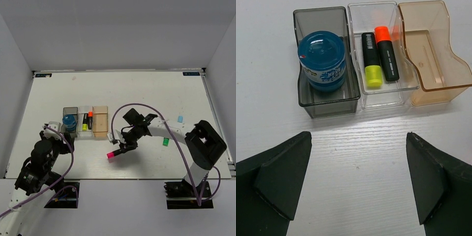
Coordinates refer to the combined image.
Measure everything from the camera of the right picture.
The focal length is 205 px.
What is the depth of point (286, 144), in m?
0.114
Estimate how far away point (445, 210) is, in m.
0.075
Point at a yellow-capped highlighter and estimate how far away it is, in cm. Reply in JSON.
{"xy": [371, 59], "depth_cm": 34.3}
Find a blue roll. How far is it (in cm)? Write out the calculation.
Location: (323, 59)
Edges: (321, 30), (321, 91)
Size in the image = 91 - 30 = 61 px
Actual size ≈ 8.9 cm
Distance from the camera = focal length × actual size / size in the image = 205 × 8.9 / 61 = 29.9 cm
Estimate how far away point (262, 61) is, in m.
0.348
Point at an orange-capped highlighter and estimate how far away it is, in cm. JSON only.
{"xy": [386, 54], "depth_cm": 34.9}
